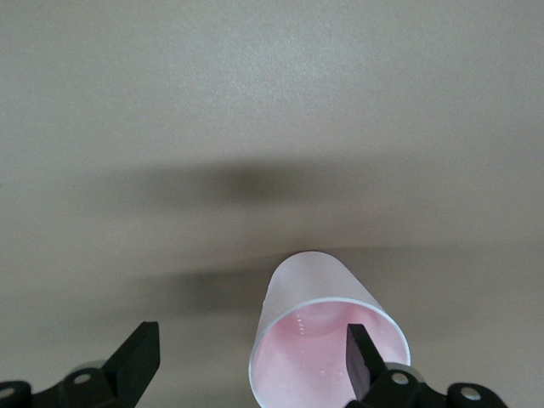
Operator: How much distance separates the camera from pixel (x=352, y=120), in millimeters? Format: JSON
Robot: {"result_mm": 204}
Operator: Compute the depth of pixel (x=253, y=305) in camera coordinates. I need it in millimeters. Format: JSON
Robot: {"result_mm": 233}
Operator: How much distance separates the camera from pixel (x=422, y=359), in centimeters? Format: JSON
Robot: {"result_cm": 24.8}
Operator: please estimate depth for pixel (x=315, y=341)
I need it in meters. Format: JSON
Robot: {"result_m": 0.218}
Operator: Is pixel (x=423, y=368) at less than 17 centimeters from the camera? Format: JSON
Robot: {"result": false}
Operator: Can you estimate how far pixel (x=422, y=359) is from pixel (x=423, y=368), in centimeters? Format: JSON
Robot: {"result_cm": 0.9}
